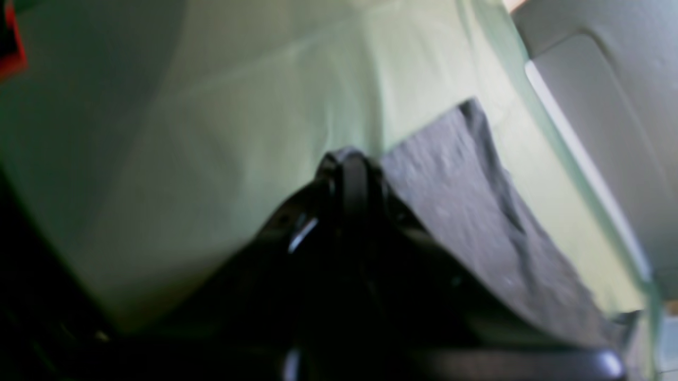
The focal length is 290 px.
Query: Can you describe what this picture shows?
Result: A dark, blurry gripper is in front of a grey cloth lying on a pale greenish surface, with a grey object at the upper right and a bit of red at the left edge.
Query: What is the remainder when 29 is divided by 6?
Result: The remainder is 5, because 6 times 4 is 24 and 29 minus 24 is 5.
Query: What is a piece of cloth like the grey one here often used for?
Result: Wiping or drying things.
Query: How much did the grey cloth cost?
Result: I can't tell the price of the cloth from a photo.
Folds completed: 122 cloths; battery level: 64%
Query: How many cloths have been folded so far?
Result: 122 cloths.
Query: Depth check: which is nearer the camera, the table located at (213, 132) or the spot at pixel (372, 137)?
Result: the table located at (213, 132)
